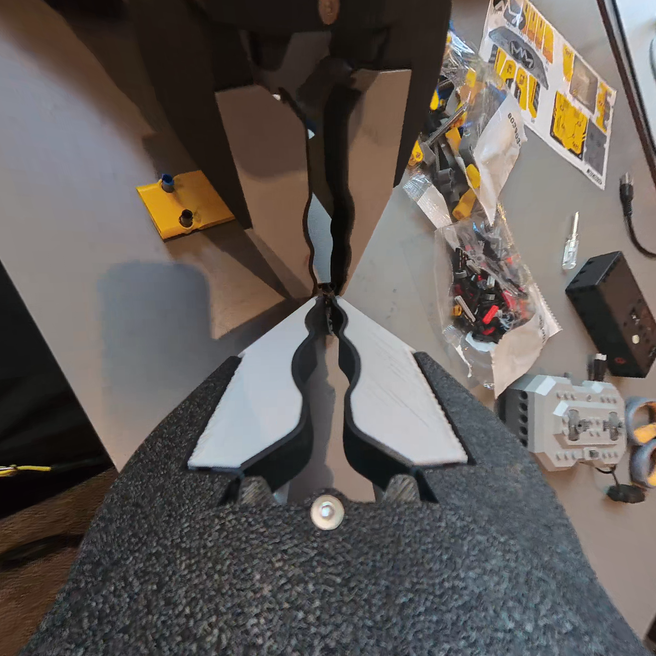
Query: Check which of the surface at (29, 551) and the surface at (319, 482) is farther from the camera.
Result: surface at (29, 551)
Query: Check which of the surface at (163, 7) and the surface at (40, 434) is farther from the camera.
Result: surface at (40, 434)
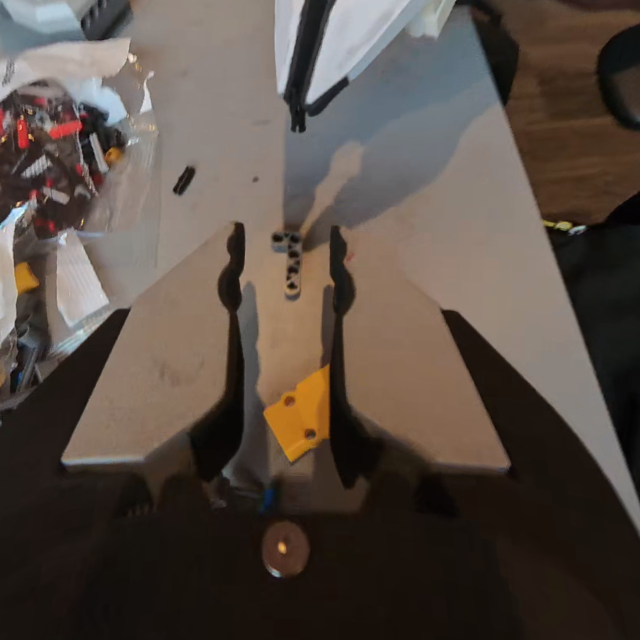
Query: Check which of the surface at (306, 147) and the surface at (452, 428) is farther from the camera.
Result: surface at (306, 147)
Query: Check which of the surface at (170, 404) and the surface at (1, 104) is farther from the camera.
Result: surface at (1, 104)
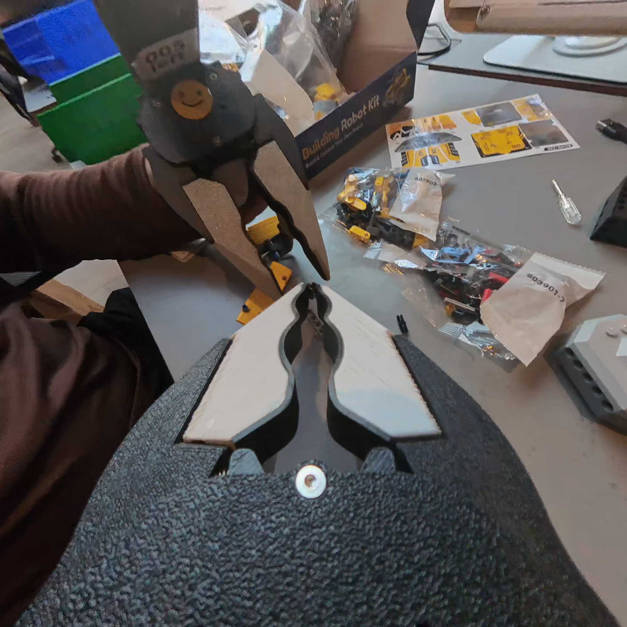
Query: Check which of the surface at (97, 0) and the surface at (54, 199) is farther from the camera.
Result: surface at (54, 199)
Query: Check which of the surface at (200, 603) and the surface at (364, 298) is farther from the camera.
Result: surface at (364, 298)
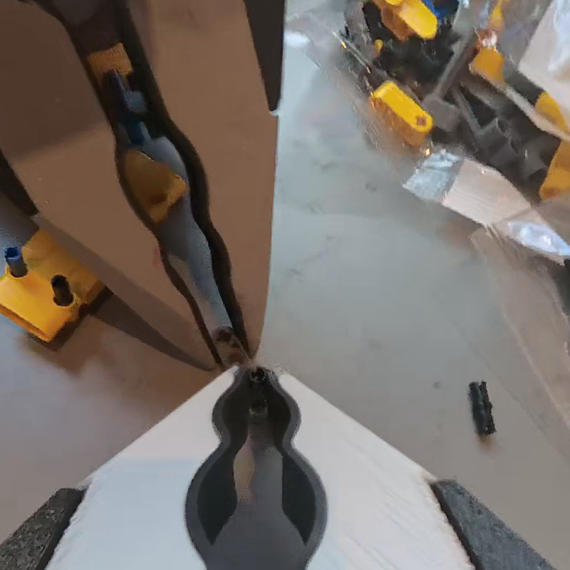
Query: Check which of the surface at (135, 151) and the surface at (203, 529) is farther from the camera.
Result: surface at (135, 151)
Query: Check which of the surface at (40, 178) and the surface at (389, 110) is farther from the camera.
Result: surface at (389, 110)
